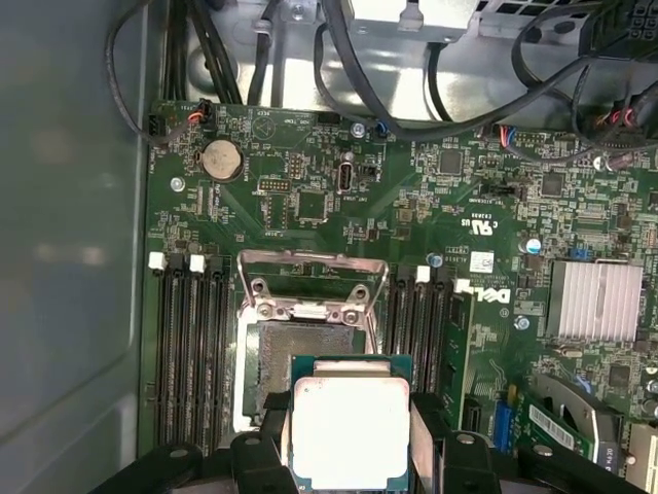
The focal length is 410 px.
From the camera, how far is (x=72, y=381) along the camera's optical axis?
0.543ft

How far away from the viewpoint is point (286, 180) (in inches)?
8.69

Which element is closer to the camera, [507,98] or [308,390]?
[308,390]

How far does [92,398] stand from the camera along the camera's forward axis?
182mm

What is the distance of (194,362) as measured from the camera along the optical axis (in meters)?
0.224

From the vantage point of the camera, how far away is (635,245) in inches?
9.04

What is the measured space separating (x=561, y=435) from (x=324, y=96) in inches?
8.17

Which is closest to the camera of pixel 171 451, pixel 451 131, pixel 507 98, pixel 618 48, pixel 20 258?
pixel 171 451

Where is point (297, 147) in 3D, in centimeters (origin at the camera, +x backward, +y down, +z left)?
(-22.0, -5.6, 1.7)

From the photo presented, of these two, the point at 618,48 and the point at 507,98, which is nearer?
the point at 618,48

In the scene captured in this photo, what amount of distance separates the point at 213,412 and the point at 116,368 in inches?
2.26

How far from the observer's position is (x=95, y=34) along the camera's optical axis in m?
0.164

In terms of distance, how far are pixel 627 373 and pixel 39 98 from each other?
1.027 ft

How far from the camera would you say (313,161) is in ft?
0.724

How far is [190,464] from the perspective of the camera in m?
0.097

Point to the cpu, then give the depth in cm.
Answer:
(350, 428), 14.4 cm

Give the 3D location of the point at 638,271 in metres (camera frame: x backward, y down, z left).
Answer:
(-0.218, 0.010, -0.169)

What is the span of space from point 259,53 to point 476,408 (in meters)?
0.233

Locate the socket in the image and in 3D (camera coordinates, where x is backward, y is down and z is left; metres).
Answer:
[268,361], at (-0.223, 0.060, 0.033)
